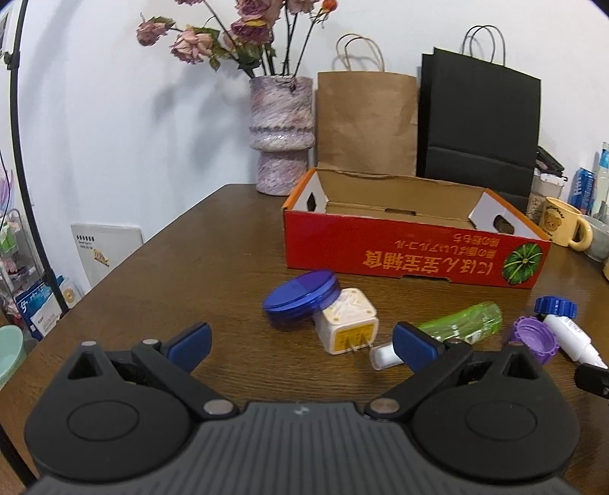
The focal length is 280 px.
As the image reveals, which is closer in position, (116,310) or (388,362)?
(388,362)

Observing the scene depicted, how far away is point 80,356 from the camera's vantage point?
69mm

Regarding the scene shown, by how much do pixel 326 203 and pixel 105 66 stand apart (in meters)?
0.804

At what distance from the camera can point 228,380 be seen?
0.187m

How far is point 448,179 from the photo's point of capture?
481mm

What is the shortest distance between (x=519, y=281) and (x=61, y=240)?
1510 millimetres

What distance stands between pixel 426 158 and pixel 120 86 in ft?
2.737

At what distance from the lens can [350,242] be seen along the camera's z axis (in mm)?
291

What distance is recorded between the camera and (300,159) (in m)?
0.547

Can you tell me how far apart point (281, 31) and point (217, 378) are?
2.167 feet

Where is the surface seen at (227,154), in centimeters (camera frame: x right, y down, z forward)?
(-18.6, -24.6, 65.5)

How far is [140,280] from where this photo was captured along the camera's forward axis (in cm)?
29.4

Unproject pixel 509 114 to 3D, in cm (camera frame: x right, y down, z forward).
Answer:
(40.1, -27.1, 39.1)

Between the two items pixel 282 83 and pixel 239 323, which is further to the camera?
pixel 282 83

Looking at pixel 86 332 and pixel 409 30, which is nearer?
pixel 86 332

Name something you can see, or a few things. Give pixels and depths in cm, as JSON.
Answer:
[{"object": "dried roses", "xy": [236, 30], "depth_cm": 34.2}, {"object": "white wall", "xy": [113, 114], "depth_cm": 63.6}]

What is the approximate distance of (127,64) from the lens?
0.558 metres

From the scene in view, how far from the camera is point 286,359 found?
0.680 ft
